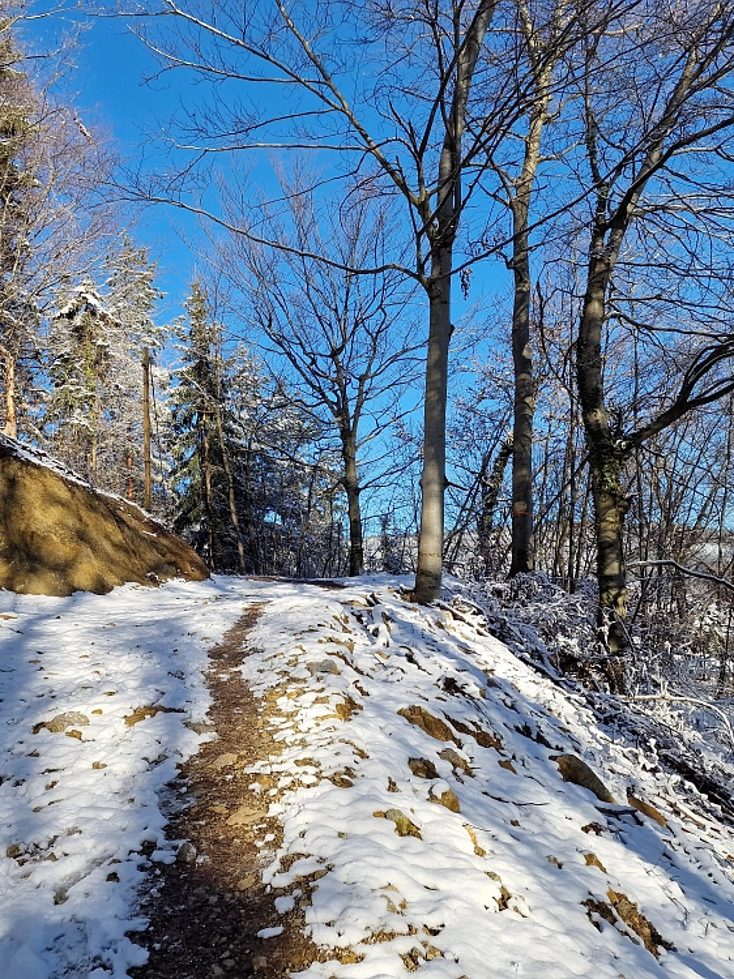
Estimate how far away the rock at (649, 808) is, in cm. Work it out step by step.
Edge pixels: (626, 795), (667, 823)
Real size ≈ 37.3 cm
Size in the image = sqrt((667 - 626)^2 + (823 - 795)^2) = 50 px
Focal length ≈ 620 px
Depth = focal length * real size / size in the image = 620 * 37.3 / 50 = 462.5 cm
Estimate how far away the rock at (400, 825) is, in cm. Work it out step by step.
Edge pixels: (373, 812), (421, 837)
Real size ≈ 29.2 cm
Size in the image = sqrt((421 - 373)^2 + (837 - 812)^2) = 54 px
Depth = focal length * real size / size in the image = 620 * 29.2 / 54 = 335.3 cm
